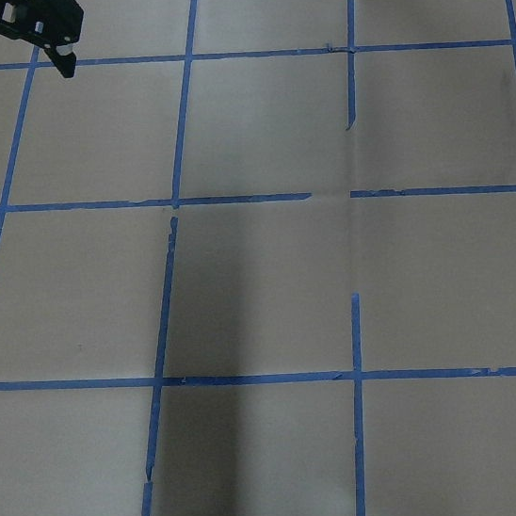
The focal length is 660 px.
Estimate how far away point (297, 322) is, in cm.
81.6
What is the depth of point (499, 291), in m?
0.821
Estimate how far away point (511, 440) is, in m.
0.747
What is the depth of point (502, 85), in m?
0.942
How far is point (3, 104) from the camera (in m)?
0.981
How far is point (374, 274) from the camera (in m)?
0.834
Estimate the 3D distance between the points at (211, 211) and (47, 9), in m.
0.453
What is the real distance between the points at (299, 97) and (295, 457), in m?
0.487
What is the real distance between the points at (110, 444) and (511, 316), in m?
0.500
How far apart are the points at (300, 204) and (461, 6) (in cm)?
40.1
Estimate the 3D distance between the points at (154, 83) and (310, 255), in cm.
36.6
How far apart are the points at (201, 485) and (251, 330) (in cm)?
18.3
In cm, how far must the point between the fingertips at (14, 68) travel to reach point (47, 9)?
10.3
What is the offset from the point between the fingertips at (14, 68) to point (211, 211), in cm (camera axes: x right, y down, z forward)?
9.2, 12.0, 35.0
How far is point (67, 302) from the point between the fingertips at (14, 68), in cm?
39.3
